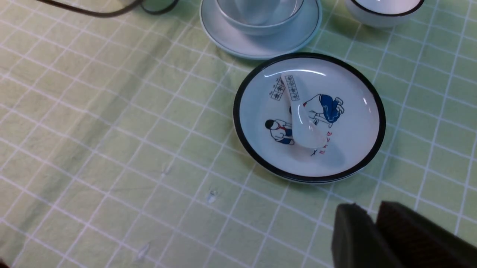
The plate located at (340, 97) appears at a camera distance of 45 centimeters.
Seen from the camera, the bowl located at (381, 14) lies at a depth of 46 centimeters.
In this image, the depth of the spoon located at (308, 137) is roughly 41 centimeters.
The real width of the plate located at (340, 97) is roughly 19 centimeters.
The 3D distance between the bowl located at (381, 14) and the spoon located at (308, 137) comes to 20 centimeters.
